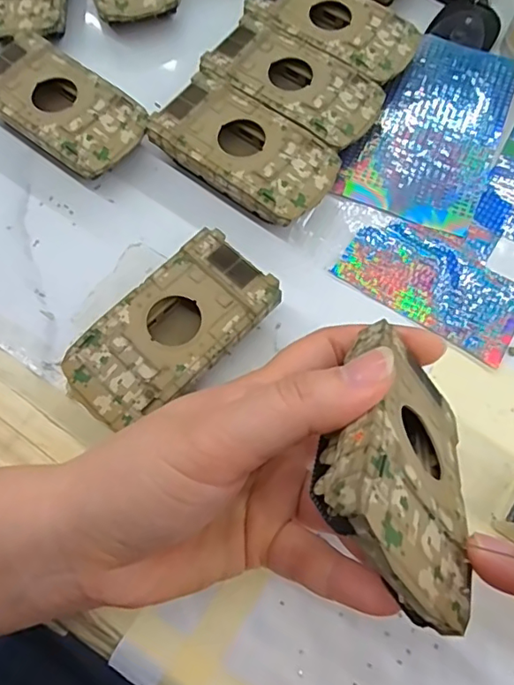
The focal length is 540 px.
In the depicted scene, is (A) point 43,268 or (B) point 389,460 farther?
(A) point 43,268

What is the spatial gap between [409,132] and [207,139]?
11.5 centimetres

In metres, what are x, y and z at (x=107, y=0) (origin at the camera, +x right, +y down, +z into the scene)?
(-0.088, -0.201, 0.318)

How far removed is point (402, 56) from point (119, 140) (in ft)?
0.545

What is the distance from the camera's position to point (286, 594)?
0.732 feet

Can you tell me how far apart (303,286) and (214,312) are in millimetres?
55

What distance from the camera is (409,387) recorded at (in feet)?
0.604

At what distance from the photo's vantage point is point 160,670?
0.215 m

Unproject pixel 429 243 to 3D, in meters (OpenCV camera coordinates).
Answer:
(0.091, -0.052, 0.285)

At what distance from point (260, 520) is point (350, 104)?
8.68 inches

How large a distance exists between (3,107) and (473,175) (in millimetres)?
257

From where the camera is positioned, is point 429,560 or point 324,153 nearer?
point 429,560

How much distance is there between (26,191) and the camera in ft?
0.968

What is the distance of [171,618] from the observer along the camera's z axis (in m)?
0.216

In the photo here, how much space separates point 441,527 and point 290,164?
0.194m

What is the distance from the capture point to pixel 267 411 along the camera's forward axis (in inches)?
5.90

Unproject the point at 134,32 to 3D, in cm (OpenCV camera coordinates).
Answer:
(-7.7, -19.4, 33.8)

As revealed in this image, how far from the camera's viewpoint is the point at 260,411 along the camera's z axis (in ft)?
0.493

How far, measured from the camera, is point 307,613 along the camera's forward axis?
8.71 inches

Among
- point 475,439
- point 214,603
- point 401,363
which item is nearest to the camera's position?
point 401,363

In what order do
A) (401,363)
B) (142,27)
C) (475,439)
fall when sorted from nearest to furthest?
1. (401,363)
2. (475,439)
3. (142,27)

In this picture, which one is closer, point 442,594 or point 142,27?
point 442,594

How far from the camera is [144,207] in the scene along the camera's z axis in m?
0.294
